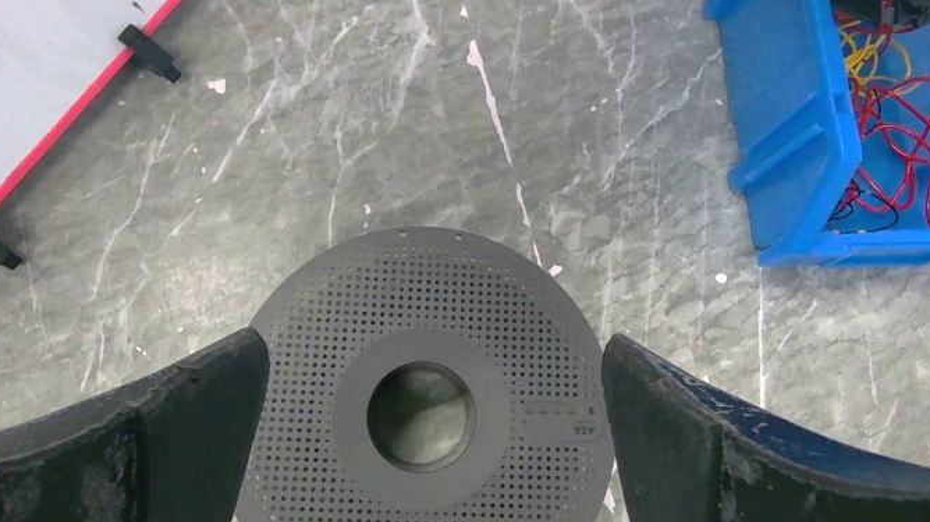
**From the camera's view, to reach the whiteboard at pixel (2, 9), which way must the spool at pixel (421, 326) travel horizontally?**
Left.

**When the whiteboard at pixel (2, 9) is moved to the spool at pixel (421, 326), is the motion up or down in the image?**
Down.

